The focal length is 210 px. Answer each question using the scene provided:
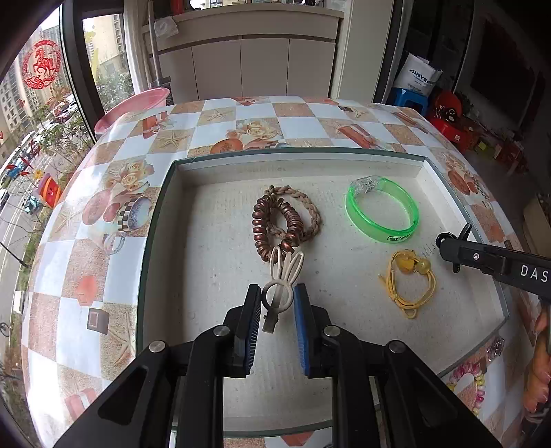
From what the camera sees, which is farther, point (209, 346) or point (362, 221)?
point (362, 221)

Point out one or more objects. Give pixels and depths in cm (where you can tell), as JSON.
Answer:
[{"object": "green bangle", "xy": [382, 210]}, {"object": "white rabbit-ear hair clip", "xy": [281, 275], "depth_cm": 13.8}, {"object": "brown spiral hair tie", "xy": [275, 224]}, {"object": "braided band", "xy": [311, 210]}, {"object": "yellow cord bracelet", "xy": [411, 279]}, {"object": "small clear ornament", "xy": [496, 344]}]

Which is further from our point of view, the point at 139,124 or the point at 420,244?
the point at 139,124

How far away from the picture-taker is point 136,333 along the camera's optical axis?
9.2cm

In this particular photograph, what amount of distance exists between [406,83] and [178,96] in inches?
60.80

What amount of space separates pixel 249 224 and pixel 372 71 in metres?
1.390

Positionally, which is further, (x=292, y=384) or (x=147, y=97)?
(x=147, y=97)

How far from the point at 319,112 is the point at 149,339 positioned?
37.7 cm

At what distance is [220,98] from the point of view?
3.741 feet

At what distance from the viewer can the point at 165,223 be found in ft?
0.497

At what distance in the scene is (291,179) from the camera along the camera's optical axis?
0.675ft

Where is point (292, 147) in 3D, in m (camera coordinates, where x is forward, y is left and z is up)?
(0.190, -0.014, 0.084)

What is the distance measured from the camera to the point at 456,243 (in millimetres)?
129

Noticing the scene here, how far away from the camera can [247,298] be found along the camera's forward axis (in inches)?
4.09

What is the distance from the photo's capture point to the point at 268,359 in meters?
0.119

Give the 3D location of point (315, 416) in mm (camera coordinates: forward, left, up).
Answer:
(99, -24, -116)

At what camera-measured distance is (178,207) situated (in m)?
0.176

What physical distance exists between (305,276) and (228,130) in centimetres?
23.2
